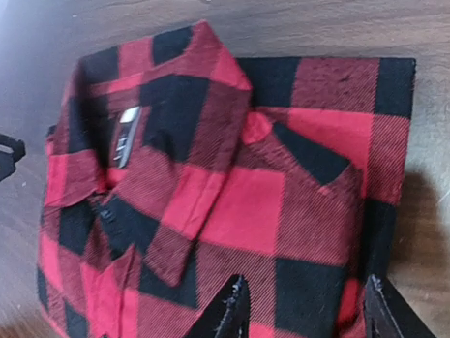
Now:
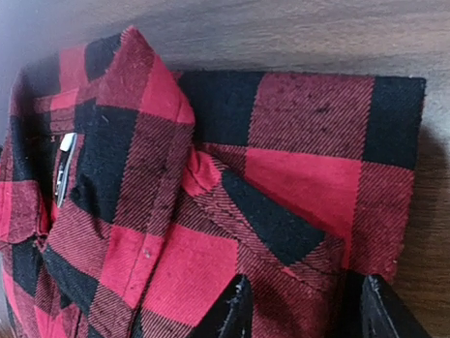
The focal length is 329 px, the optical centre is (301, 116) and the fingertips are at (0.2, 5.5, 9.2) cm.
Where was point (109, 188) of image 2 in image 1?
[184, 136]
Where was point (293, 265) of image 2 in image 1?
[326, 186]
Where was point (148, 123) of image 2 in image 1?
[218, 88]
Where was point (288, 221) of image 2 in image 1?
[323, 153]
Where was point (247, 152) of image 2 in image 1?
[290, 111]
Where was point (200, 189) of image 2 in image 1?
[255, 138]
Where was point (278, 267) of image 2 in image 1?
[315, 189]
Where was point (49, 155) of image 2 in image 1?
[106, 131]
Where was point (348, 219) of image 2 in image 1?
[365, 156]
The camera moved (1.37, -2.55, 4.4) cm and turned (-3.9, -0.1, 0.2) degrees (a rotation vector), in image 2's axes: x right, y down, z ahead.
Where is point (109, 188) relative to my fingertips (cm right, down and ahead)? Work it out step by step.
In image 1: (184, 136)
Lens distortion: too large to triangulate
Estimated depth: about 9.9 cm
Right of the camera: about -6.7 cm
Down from the camera: about 2.5 cm
From the fingertips = (right, down, depth) - fingertips = (-6.7, 2.5, 9.9) - (0.2, 5.5, 9.2) = (-6.9, -3.0, 0.7) cm
Between the fingers? no
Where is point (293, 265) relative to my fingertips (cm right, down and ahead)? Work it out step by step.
In image 1: (326, 186)
Lens distortion: too large to triangulate
Estimated depth: about 9.4 cm
Right of the camera: about -0.3 cm
Down from the camera: about 4.6 cm
From the fingertips = (right, down, depth) - fingertips = (-0.3, 4.6, 9.4) - (0.2, 5.5, 9.2) = (-0.5, -0.9, 0.2) cm
Between the fingers? yes
